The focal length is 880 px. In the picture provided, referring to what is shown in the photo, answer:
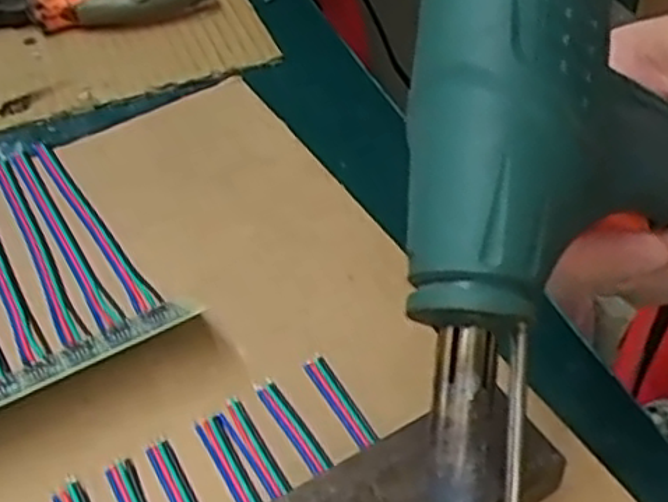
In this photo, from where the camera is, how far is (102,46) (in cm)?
44.0

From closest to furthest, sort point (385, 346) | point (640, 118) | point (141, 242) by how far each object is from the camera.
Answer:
1. point (640, 118)
2. point (385, 346)
3. point (141, 242)

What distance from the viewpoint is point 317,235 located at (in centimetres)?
29.4

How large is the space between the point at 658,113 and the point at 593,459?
0.302 ft

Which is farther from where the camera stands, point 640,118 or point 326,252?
point 326,252

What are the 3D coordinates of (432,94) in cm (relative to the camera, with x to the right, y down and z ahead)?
(2.1, -3.4, 19.1)

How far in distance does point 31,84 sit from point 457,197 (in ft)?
0.999

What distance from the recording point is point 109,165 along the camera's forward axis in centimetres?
32.4

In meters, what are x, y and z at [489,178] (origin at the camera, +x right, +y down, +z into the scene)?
(0.032, -0.015, 0.179)

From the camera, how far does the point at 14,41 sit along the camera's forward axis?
0.452 m

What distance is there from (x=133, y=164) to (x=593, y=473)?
19.2 centimetres

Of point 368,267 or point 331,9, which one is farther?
point 331,9

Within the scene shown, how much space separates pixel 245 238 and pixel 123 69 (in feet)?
0.559

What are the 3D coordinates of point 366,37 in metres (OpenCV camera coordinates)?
(0.044, -0.288, 1.177)

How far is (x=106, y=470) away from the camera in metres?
0.235

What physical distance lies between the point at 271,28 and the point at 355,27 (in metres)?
0.716

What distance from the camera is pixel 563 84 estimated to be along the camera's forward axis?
0.607 ft

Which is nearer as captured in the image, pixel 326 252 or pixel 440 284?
pixel 440 284

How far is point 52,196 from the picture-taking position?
1.009 feet

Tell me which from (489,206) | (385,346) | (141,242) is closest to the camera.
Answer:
(489,206)

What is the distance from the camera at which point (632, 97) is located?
223mm

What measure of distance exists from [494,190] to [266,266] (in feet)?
0.407

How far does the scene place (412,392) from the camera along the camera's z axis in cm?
25.7
